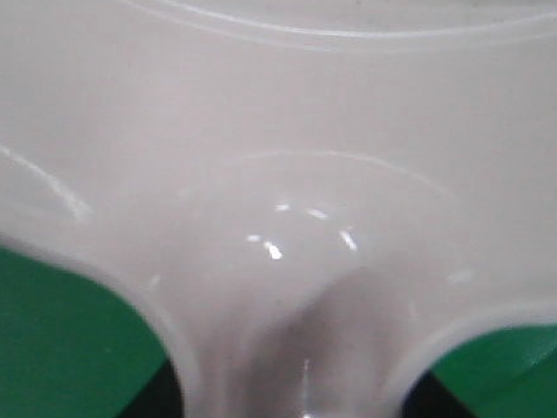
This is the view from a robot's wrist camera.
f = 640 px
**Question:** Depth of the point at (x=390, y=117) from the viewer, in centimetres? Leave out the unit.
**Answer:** 12.3

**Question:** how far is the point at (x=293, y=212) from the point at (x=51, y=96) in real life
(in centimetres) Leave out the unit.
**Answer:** 4.9

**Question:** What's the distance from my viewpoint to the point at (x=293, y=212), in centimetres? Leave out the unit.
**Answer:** 12.0

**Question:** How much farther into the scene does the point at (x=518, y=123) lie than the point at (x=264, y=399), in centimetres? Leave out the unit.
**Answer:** 2.8

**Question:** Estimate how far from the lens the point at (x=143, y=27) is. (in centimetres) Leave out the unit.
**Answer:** 12.5

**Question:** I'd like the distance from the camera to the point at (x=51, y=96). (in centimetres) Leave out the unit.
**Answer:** 11.8

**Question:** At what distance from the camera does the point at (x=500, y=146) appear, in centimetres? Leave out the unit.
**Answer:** 11.7

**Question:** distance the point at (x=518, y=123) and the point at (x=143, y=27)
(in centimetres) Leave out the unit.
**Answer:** 7.3

